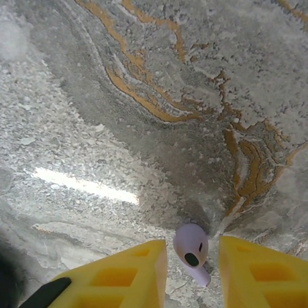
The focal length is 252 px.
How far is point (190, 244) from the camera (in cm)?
9.4
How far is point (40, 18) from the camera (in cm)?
7.9
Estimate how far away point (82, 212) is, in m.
0.104
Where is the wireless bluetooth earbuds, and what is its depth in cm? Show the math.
Pixel: (190, 247)
Opposite edges: (178, 256), (207, 254)
Span in the image = sqrt((207 - 178)^2 + (256 - 254)^2) = 29 px
Real span ≈ 1.1 cm
Distance = focal length * real span / span in the image = 252 * 1.1 / 29 = 9.6 cm
